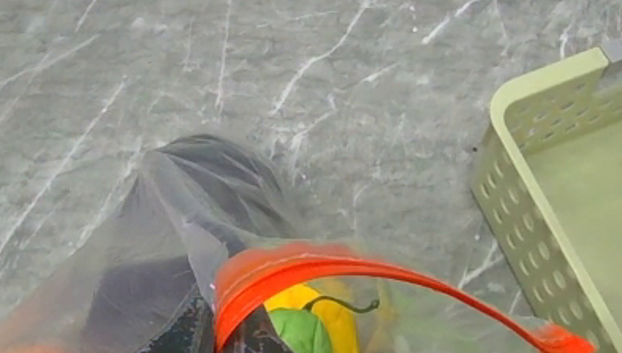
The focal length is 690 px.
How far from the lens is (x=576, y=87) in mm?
336

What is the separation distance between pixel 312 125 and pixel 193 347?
12.29 inches

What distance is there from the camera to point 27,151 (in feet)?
1.290

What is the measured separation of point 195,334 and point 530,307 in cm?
29.8

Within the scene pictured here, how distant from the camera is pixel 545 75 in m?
0.324

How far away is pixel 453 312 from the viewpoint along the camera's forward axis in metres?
0.357

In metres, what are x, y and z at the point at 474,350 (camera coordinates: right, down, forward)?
(0.083, 0.089, 0.352)

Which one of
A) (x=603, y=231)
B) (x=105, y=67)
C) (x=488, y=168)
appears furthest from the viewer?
(x=105, y=67)

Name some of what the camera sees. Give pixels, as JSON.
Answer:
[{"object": "clear zip-top bag", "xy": [176, 222]}, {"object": "pale green basket", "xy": [540, 190]}]

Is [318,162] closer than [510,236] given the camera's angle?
No

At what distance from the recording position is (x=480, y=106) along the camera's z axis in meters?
0.413

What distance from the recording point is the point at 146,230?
36.7cm

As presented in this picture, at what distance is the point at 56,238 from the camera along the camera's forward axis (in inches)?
14.69

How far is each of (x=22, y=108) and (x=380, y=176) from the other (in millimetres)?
218

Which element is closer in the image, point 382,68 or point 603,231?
point 603,231

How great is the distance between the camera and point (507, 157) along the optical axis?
314mm

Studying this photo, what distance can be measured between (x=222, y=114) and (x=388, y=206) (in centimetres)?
11.1

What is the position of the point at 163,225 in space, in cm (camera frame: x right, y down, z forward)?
(-7.9, 2.6, 35.9)
